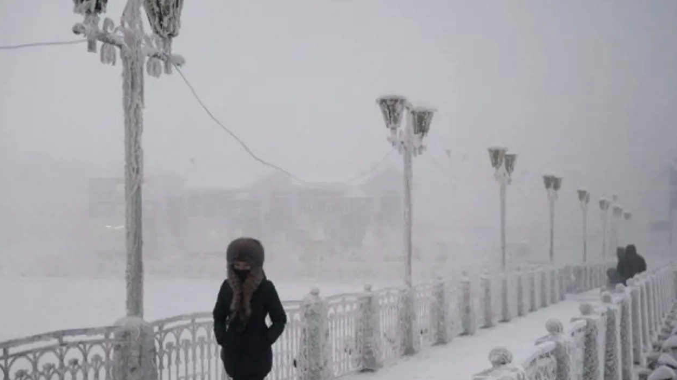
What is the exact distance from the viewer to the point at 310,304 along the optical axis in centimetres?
933

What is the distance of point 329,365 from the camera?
948 cm

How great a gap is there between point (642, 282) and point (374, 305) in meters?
5.35

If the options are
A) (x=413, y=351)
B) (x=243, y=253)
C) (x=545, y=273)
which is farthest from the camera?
(x=545, y=273)

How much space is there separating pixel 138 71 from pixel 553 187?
2332 cm

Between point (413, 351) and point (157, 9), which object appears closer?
point (157, 9)

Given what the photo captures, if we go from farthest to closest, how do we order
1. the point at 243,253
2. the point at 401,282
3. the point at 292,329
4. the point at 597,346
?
the point at 401,282, the point at 292,329, the point at 597,346, the point at 243,253

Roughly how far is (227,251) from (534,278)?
1686 centimetres

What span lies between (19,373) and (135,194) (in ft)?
6.86

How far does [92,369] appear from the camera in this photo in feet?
19.6

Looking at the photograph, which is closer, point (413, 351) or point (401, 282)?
point (413, 351)

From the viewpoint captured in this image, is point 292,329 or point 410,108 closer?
point 292,329

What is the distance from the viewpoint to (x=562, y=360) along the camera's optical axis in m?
5.46

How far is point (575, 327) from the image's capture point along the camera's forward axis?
21.3 ft

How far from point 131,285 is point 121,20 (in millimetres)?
2543

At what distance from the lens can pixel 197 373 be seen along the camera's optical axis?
749cm

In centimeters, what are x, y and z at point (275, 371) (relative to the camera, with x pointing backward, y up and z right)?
(-869, -227, -78)

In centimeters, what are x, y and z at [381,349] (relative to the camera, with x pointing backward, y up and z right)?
(-1139, -260, 71)

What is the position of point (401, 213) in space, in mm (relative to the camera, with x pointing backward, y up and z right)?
(-58259, -1975, 5188)

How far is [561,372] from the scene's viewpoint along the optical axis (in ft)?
18.1

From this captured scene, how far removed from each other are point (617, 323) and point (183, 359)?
5375mm

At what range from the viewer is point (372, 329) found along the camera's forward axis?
36.1ft

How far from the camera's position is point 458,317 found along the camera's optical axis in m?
15.2
